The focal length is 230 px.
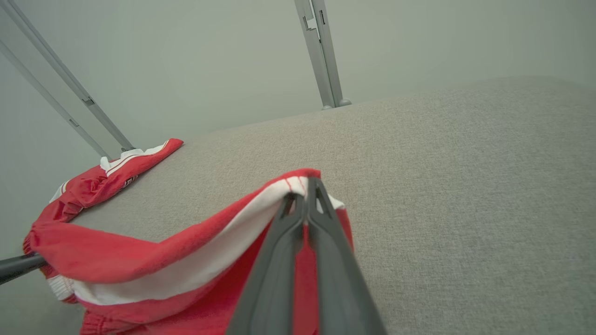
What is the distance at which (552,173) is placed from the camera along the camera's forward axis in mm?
200

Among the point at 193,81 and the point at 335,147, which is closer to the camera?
the point at 335,147

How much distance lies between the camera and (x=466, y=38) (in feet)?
1.841

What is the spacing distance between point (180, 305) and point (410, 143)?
0.282 metres

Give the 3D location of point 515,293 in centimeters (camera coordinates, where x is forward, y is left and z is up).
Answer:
(14.7, -14.4, -8.5)

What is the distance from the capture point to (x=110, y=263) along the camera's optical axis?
16.3 cm

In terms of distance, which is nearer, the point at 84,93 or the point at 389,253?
the point at 389,253

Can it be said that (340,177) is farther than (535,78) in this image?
No

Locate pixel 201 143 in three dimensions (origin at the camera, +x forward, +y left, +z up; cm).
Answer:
(49.1, 21.0, 4.9)

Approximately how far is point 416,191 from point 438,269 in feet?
0.251

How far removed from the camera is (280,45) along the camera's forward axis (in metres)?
0.649

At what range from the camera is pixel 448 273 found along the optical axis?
168 mm

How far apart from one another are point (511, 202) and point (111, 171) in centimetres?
60.1

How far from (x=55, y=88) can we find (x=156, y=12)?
566 millimetres

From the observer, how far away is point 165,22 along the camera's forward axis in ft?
2.190

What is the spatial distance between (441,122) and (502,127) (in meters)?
0.064

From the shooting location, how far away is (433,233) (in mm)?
192

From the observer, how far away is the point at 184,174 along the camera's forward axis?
0.392 m

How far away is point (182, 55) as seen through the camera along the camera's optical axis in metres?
0.727

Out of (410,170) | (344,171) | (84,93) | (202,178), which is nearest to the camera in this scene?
(410,170)

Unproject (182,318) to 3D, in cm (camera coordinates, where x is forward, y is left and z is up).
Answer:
(16.5, 8.6, -11.2)

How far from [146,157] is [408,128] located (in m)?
0.478

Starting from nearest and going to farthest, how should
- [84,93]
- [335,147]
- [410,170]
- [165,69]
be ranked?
[410,170]
[335,147]
[165,69]
[84,93]
